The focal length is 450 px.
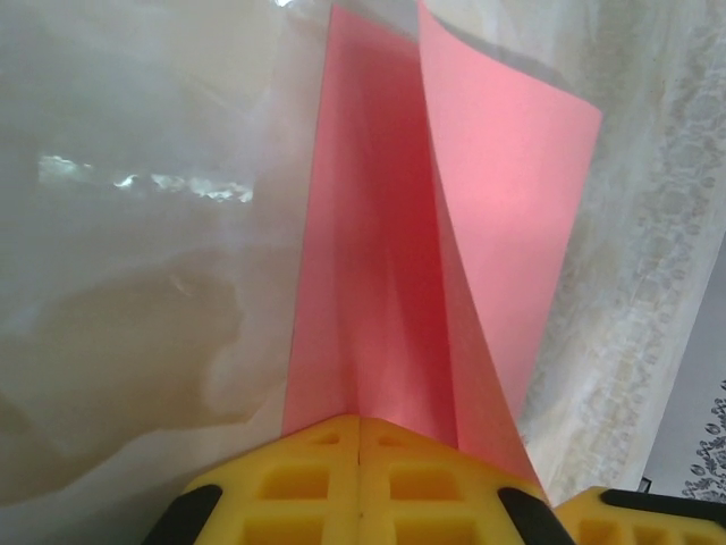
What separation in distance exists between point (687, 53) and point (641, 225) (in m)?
0.077

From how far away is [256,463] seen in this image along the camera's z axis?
0.071 metres

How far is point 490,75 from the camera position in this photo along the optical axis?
3.78 inches

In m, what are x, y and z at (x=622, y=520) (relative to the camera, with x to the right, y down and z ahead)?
(0.061, 0.056, 0.101)

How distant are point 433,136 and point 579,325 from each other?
135 mm

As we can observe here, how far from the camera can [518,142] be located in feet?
0.368

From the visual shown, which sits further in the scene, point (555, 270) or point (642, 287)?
point (642, 287)

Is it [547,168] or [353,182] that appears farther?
[547,168]

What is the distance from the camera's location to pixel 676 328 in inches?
15.67

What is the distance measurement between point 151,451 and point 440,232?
0.224 ft

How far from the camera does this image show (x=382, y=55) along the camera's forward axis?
0.241 feet

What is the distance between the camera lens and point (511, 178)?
0.375ft

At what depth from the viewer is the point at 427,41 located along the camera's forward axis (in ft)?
0.261

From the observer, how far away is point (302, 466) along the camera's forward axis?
0.071 meters

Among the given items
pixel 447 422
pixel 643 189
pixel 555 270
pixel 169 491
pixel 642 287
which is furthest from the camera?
pixel 642 287

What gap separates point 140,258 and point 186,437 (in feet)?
0.095

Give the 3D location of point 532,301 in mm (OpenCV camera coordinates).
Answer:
(58, 8, 145)
